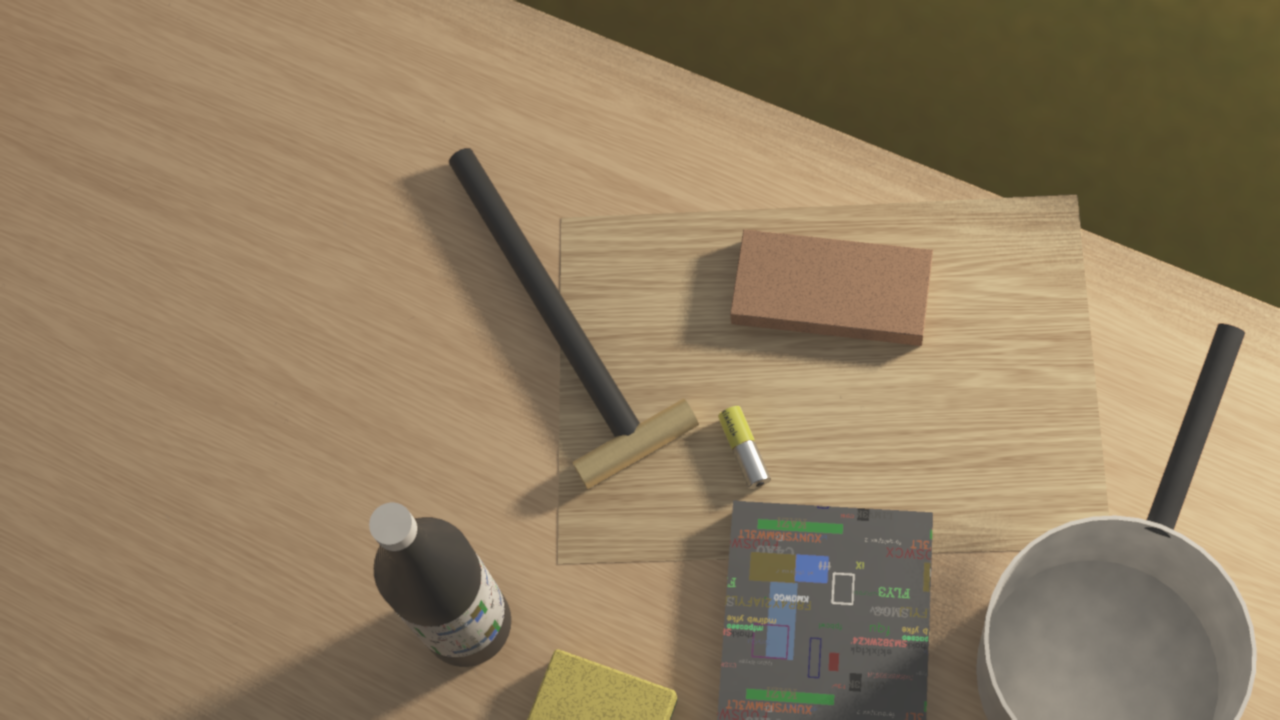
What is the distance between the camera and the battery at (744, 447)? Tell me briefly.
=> About 1.6 metres from the camera.
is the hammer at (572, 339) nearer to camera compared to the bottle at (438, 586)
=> No
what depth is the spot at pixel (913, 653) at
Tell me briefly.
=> Depth: 1.5 metres.
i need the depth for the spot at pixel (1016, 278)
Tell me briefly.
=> Roughly 1.6 metres from the viewpoint.
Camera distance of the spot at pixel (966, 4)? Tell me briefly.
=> Depth: 1.9 metres.
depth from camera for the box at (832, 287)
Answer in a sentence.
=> It's roughly 1.6 metres from the lens.
